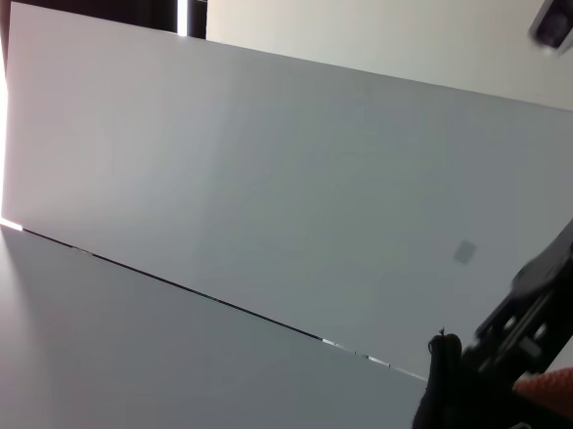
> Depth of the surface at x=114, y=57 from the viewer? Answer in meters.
0.859 m.
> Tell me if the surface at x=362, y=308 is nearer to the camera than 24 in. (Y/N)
N.
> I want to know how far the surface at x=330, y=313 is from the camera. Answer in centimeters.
83.1 cm.
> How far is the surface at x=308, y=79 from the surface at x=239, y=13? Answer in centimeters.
100.7 cm.
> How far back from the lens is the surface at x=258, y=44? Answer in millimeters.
1666 mm.
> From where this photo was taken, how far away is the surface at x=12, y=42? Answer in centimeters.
93.2 cm.
